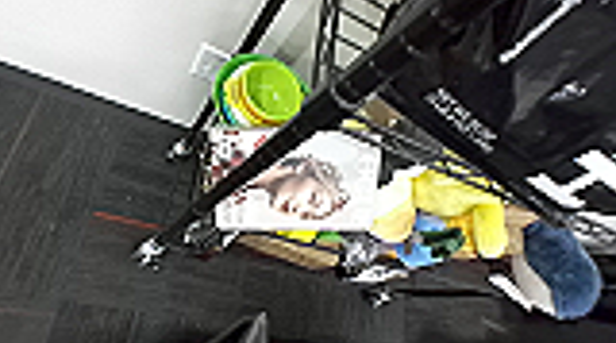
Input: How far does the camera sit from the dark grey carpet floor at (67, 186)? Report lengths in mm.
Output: 1001 mm.
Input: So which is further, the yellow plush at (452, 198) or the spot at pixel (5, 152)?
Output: The spot at pixel (5, 152).
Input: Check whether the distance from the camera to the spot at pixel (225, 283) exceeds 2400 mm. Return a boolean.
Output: False
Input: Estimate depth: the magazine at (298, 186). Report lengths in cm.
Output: 58.2 cm.
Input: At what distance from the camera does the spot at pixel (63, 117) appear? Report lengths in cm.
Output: 105.0 cm.
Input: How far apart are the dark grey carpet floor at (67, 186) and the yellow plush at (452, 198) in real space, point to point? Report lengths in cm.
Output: 103.6 cm.
